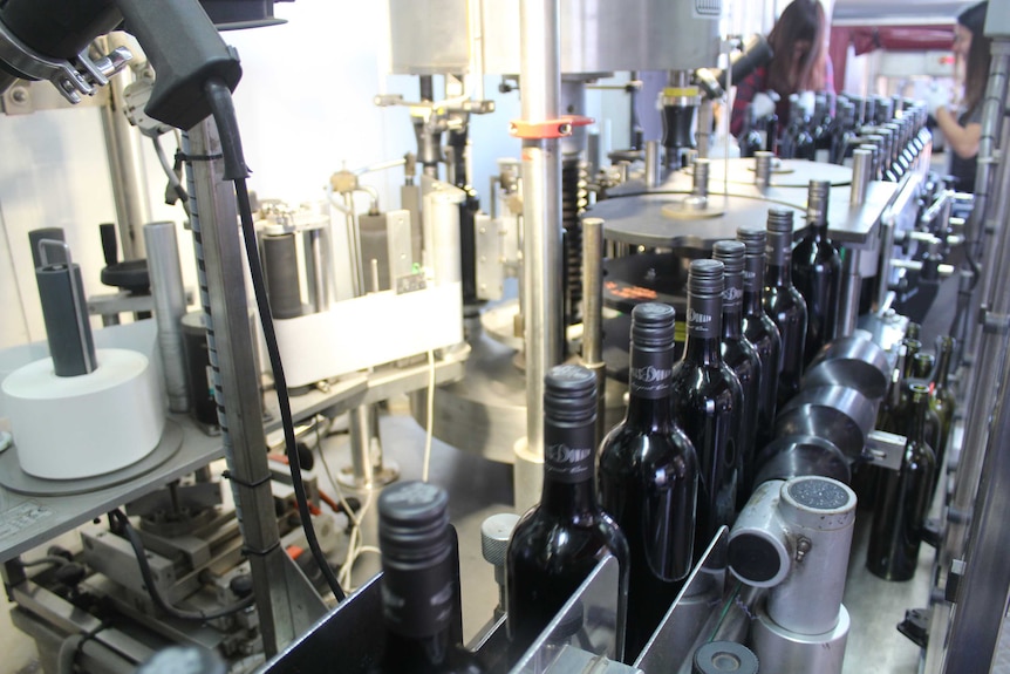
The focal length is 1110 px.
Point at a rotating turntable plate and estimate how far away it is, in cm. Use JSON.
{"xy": [680, 229], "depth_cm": 137.6}
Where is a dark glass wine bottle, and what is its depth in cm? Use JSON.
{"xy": [649, 478], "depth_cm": 90.2}
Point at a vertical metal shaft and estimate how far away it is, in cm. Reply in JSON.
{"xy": [240, 387], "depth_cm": 115.0}
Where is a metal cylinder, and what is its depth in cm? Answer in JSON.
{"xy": [594, 314], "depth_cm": 137.0}
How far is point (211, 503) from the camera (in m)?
1.530
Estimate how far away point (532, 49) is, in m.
1.166
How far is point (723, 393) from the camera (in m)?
0.988
